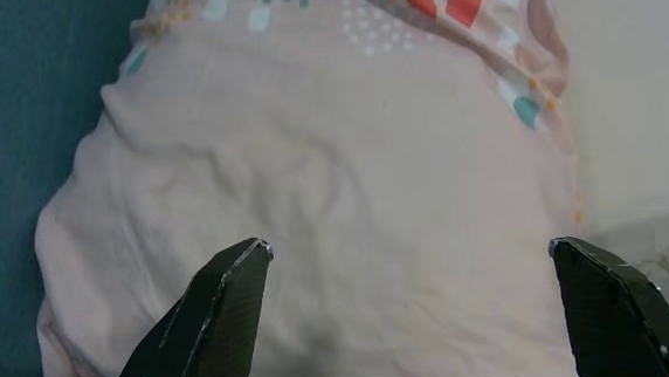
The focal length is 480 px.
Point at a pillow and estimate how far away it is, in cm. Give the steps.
Location: (333, 93)
Edges: (49, 205), (576, 205)
Apparent span = 576 − 49 = 527 px
Real span ≈ 33.9 cm
Distance = focal length × real span ÷ apparent span = 480 × 33.9 ÷ 527 = 30.9 cm
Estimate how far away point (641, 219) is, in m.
0.367
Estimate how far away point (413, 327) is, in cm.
24.2
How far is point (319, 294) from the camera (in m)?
0.248
